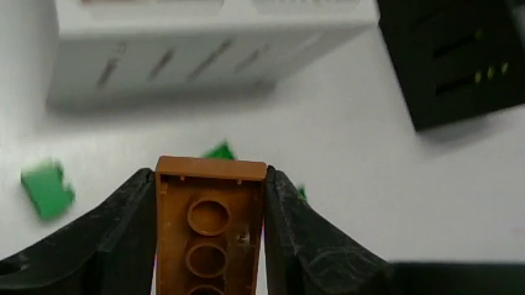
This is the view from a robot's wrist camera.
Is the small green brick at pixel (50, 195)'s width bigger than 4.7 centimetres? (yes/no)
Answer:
No.
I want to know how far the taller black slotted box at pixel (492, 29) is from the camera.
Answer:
The depth is 36.9 centimetres.
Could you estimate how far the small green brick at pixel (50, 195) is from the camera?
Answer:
The camera is 29.5 centimetres from the small green brick at pixel (50, 195).
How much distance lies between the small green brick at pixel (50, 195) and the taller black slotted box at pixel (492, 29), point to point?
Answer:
It comes to 34.1 centimetres.
